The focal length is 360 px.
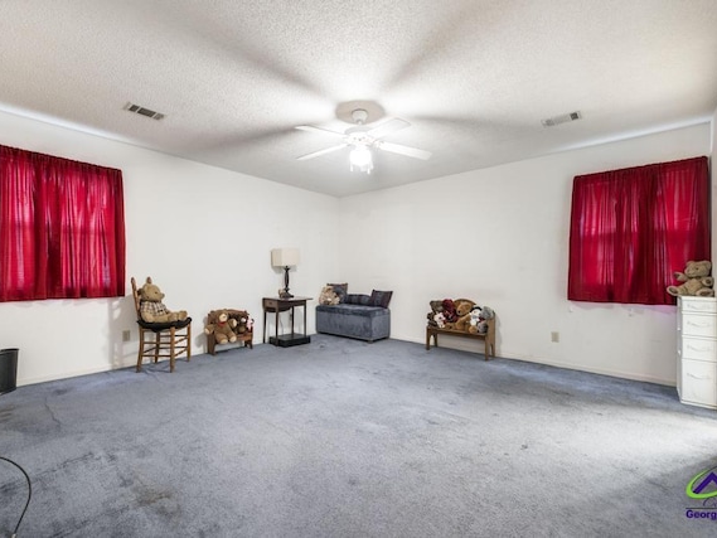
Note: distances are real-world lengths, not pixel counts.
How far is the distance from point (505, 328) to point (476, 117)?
2.73 meters

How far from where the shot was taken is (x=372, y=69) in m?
2.55

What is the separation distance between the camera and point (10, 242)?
334cm

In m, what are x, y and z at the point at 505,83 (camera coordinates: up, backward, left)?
(1.41, -2.74, -1.12)

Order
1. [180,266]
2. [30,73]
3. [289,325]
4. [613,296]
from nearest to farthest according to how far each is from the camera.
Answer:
1. [30,73]
2. [613,296]
3. [180,266]
4. [289,325]

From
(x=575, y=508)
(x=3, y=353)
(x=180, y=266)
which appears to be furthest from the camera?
(x=180, y=266)

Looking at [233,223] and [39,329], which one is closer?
[39,329]

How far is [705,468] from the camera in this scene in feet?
6.77

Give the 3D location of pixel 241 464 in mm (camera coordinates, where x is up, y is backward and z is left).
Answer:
(-1131, -2090, 678)

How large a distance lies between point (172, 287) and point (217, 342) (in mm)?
899

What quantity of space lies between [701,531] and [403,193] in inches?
197

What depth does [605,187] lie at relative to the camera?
3916 millimetres

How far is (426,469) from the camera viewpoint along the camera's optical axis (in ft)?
6.72

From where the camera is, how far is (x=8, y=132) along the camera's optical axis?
3364 mm

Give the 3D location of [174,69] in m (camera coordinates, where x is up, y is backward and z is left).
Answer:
(1.43, -2.59, 1.32)

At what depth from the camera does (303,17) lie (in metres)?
2.06

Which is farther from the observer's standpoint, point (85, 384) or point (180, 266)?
point (180, 266)

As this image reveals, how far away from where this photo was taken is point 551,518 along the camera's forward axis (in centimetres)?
165

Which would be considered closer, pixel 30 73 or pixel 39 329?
pixel 30 73

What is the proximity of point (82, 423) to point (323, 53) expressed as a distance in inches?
122

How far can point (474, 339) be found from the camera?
4973mm

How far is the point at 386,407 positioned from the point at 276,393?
102cm

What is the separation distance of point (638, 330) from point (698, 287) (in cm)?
81
